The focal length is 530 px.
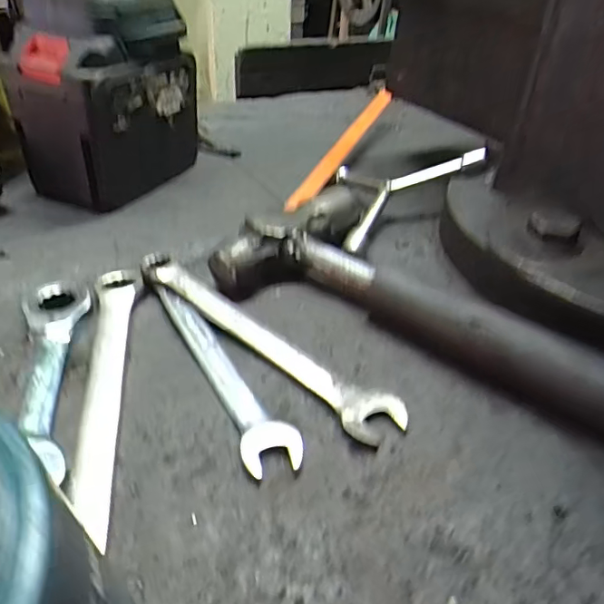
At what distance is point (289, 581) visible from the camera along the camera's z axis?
169 millimetres

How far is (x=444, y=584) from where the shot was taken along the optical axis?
16.7 cm

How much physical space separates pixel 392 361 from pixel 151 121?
0.24 m

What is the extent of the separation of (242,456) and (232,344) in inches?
2.58

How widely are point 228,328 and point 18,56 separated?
216mm

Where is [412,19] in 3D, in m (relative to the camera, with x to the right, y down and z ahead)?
(0.082, -0.210, 0.396)

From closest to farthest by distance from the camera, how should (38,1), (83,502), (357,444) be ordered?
1. (83,502)
2. (357,444)
3. (38,1)

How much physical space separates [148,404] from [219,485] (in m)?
0.05

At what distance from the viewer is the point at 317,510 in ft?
0.62

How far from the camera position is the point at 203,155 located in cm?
44.9

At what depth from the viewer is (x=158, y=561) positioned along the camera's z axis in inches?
6.91

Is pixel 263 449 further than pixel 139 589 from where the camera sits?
Yes

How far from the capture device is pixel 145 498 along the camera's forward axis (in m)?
0.19

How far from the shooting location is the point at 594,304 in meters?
0.24

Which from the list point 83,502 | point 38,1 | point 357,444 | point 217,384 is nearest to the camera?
point 83,502

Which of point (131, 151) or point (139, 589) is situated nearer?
point (139, 589)

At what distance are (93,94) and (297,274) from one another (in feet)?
0.52

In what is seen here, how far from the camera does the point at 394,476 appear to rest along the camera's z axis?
0.20 metres

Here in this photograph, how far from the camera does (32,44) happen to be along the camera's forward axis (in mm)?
317

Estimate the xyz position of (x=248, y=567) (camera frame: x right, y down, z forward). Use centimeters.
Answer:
(-1.7, 8.6, 17.3)

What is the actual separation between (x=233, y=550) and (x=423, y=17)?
1.228 ft

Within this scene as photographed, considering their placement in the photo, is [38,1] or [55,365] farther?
[38,1]

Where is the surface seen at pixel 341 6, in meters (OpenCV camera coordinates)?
(0.063, -0.474, 0.854)
